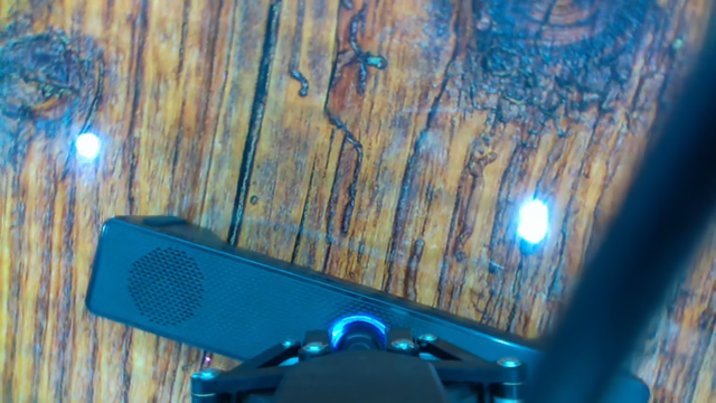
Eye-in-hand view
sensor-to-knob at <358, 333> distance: 0.271 m.
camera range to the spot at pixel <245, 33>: 0.316 m.
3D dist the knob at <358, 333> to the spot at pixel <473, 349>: 0.062 m.
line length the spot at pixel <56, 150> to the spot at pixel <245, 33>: 0.152 m.
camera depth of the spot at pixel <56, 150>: 0.340 m.
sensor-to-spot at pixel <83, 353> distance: 0.365 m.
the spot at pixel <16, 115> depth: 0.336 m.
